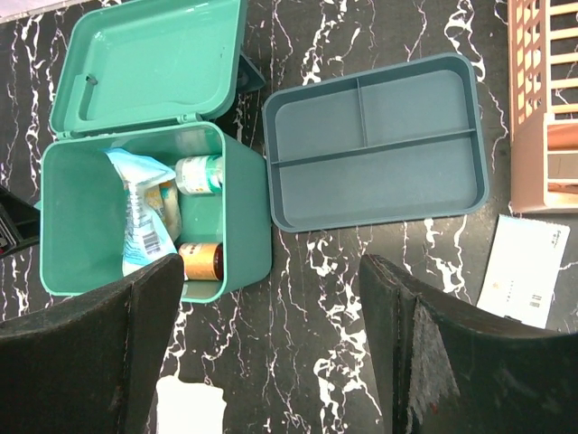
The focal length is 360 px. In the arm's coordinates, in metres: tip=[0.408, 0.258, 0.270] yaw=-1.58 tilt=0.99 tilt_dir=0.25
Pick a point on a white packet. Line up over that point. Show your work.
White packet: at (147, 239)
Going straight down, the gripper lands at: (360, 249)
Gap right in the image ~ -0.213 m
Gap up in the image ~ 0.012 m
Image right, in the arm's axes = (cos(yaw), sin(yaw)) = (cos(-1.58), sin(-1.58)) = (-0.009, -1.000)
Image up, in the arm's axes = (-sin(yaw), cos(yaw)) = (1.000, -0.009)
Move = gap right * image right + gap up * image up = -0.213 * (-0.009, -1.000) + 0.012 * (1.000, -0.009) = (0.014, 0.213) m
Target = tip + move = (0.408, 0.258) + (0.014, 0.213) = (0.422, 0.471) m
Distance to move = sqrt(0.014**2 + 0.213**2) = 0.213 m
Lined up before moving (within 0.02 m)? 0.213 >= 0.02, so no
